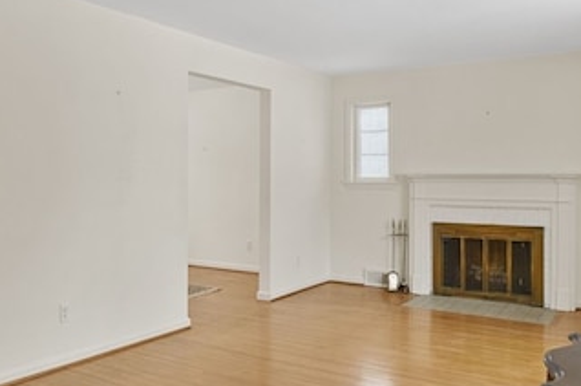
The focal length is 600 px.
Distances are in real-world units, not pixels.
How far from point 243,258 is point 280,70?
3.03m

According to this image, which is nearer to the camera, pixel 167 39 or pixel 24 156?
pixel 24 156

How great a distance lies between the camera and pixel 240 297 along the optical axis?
650 cm

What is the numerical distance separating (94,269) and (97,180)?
645 mm

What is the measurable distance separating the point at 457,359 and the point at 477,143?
2953mm

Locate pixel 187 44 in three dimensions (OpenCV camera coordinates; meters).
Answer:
(-0.90, -1.27, 5.07)

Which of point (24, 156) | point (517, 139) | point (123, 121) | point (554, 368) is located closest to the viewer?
point (554, 368)

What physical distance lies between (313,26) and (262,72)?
1254 mm

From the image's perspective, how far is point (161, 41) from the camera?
15.7ft

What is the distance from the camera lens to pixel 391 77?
7067mm

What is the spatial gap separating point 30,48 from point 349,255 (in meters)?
4.67

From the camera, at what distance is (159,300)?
479cm

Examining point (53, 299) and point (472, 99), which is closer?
point (53, 299)

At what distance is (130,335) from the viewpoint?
14.8 feet

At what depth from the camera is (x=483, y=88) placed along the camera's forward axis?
6574 mm

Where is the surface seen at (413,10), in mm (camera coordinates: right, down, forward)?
(902, -1355, 4497)

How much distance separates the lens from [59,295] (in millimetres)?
3937

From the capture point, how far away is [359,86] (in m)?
7.29

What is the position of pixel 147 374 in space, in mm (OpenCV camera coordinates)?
(-953, 1195, 3879)

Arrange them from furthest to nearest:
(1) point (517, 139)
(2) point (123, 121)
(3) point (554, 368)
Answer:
(1) point (517, 139) > (2) point (123, 121) > (3) point (554, 368)

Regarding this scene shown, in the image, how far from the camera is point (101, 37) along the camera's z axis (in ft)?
13.9

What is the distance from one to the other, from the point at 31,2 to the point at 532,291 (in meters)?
5.33

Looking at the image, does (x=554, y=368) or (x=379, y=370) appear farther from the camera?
(x=379, y=370)
